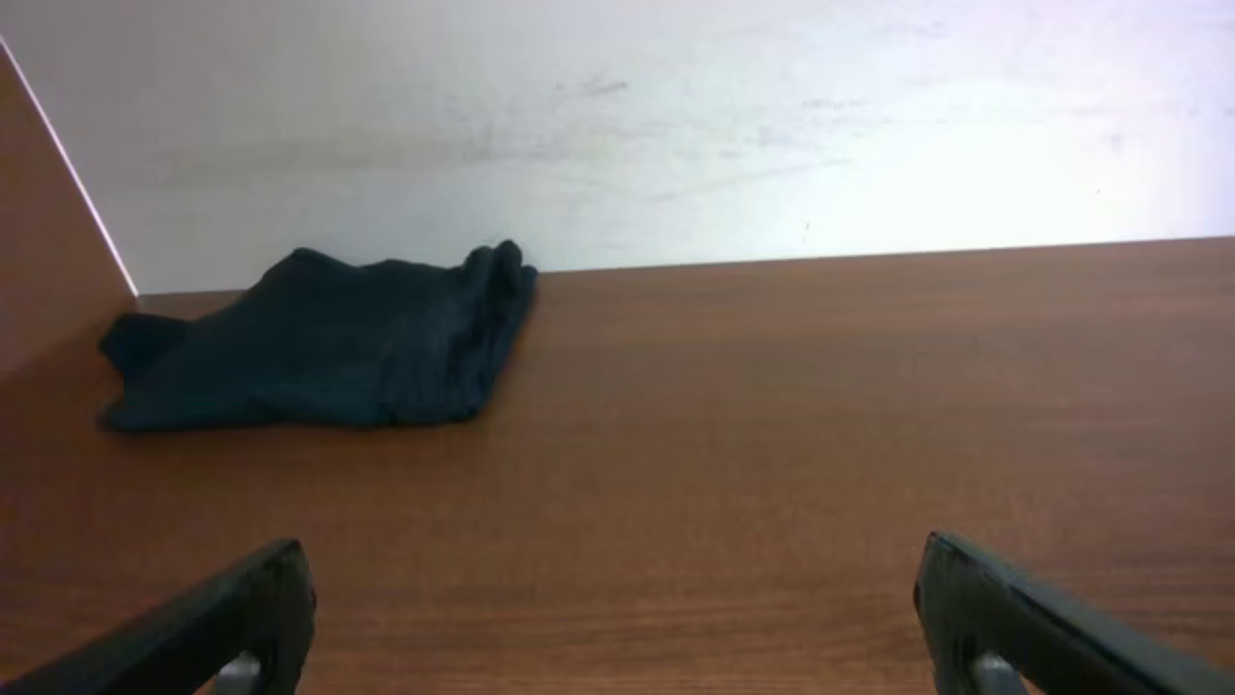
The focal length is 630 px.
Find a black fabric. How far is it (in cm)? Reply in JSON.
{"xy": [350, 346], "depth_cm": 48.1}
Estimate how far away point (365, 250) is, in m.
0.637
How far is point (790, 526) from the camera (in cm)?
32.9
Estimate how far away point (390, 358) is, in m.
0.459
